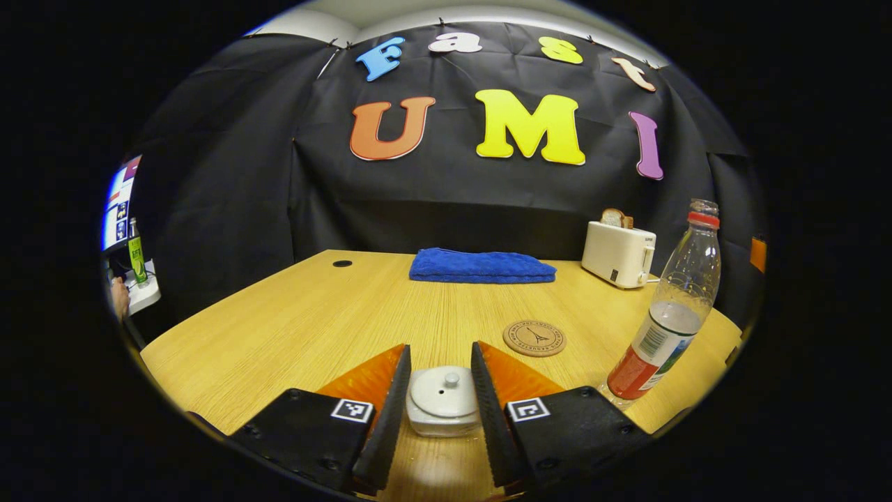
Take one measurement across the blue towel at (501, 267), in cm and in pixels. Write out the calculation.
True span ≈ 33.3 cm
Endpoints: (411, 263), (556, 270)
Apparent span = √((556 − 411)² + (270 − 263)²) = 145 px
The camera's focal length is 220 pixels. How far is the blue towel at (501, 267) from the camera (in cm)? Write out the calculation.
Distance from the camera = focal length × true span ÷ apparent span = 220 × 33.3 ÷ 145 = 50.5 cm
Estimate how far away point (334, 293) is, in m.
0.38
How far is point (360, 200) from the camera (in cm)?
65.5
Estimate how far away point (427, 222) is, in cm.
64.2
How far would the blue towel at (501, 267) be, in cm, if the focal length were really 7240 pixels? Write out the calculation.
Distance from the camera = focal length × true span ÷ apparent span = 7240 × 33.3 ÷ 145 = 1662.7 cm
